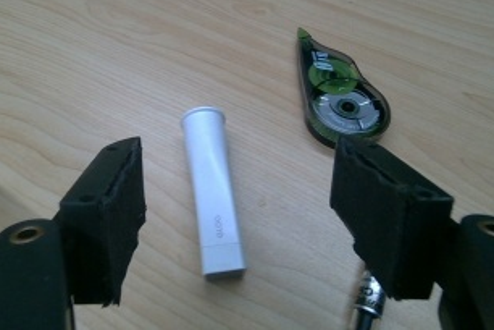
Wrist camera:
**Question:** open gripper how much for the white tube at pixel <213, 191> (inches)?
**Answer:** 0.7 in, roughly.

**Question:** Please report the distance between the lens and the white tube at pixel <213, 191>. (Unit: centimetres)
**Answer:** Around 17.3 cm.

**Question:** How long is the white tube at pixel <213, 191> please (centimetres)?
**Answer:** It comes to about 8.8 cm.

